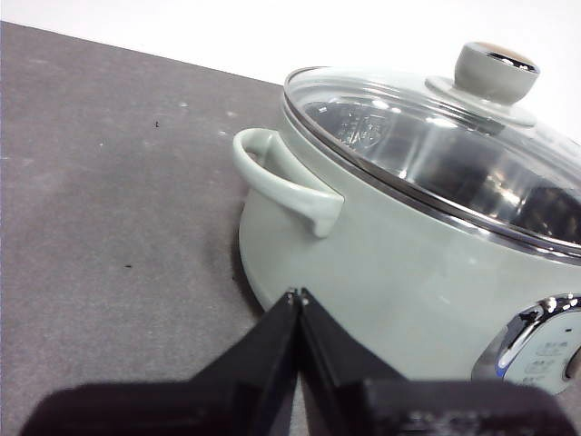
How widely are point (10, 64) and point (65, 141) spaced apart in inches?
7.97

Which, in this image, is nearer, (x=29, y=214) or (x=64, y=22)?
(x=29, y=214)

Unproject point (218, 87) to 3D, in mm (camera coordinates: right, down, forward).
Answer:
(-124, -205, 647)

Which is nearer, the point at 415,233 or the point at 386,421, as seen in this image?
the point at 386,421

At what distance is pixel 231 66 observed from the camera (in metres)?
0.74

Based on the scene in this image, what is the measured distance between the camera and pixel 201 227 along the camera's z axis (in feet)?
1.14

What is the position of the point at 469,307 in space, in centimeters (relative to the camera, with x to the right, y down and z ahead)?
(8.0, 4.1, 19.2)

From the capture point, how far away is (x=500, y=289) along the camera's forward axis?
0.19 m

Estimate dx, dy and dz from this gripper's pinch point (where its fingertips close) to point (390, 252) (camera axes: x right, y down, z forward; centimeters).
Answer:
(4.5, -1.1, 6.3)

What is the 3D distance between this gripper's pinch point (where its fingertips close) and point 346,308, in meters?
0.09

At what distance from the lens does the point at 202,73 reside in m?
0.69

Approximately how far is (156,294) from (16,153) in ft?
0.66

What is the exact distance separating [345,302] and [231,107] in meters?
0.44

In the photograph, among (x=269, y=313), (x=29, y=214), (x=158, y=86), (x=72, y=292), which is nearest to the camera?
(x=269, y=313)

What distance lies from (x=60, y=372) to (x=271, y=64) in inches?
25.64

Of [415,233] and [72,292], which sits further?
[72,292]

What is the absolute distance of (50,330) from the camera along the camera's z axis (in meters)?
0.23

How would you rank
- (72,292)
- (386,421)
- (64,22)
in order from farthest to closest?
(64,22)
(72,292)
(386,421)

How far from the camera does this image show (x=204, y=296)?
11.29 inches

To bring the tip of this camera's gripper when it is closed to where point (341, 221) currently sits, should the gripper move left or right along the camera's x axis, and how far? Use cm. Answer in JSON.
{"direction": "right", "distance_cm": 2.2}

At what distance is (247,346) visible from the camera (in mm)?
92

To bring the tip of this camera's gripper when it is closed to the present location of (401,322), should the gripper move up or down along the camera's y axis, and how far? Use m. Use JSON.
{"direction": "down", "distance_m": 0.025}

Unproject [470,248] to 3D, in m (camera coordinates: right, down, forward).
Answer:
(0.076, 0.013, 0.181)

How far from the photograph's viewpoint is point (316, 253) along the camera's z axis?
22.0 cm

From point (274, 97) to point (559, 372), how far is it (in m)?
0.58

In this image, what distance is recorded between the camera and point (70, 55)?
58.3 centimetres

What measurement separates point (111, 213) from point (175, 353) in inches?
5.57
